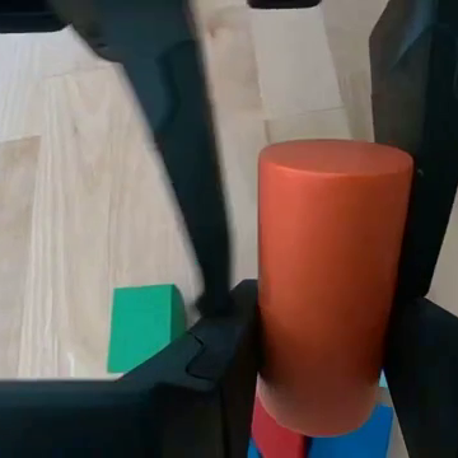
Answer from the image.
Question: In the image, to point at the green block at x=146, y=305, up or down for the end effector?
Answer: down

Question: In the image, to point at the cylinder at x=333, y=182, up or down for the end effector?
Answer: up

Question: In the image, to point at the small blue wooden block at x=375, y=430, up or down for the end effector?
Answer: down

